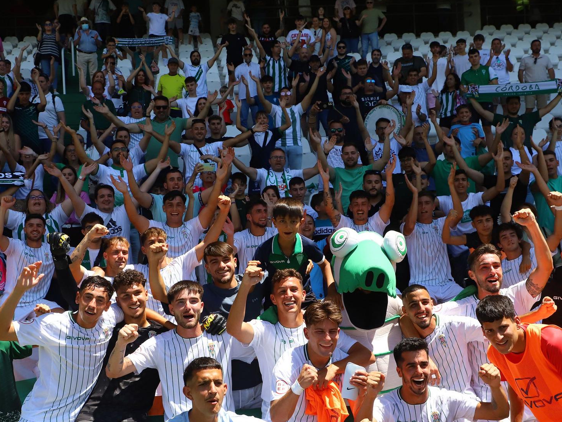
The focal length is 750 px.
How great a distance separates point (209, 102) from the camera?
10.2 metres

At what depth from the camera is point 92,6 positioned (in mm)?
14813

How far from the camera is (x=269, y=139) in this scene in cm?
931

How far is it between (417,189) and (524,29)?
10.9 metres

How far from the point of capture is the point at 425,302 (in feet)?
16.4

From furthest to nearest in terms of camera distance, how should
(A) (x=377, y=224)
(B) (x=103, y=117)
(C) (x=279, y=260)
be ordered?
(B) (x=103, y=117) > (A) (x=377, y=224) > (C) (x=279, y=260)

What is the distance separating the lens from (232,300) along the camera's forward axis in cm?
541

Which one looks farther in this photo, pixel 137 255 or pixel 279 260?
pixel 137 255

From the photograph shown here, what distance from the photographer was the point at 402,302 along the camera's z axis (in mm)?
5327

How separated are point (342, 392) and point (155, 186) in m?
4.30

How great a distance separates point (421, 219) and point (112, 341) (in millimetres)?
3721

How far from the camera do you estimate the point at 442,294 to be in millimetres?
7223

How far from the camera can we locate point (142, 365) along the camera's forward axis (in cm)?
490

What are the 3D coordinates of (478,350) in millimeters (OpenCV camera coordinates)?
(1355, 956, 5198)

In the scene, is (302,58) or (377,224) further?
(302,58)

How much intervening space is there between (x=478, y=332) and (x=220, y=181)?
278cm

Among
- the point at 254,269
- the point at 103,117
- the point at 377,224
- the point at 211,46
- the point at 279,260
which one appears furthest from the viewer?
the point at 211,46

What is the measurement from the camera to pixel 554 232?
694 cm

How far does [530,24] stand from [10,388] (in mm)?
17180

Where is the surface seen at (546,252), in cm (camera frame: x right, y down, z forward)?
(184, 29, 528)

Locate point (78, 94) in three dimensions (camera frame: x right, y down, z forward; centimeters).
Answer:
(-331, -191, 1224)

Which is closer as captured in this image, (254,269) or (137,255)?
(254,269)

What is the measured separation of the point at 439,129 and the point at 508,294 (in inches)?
166
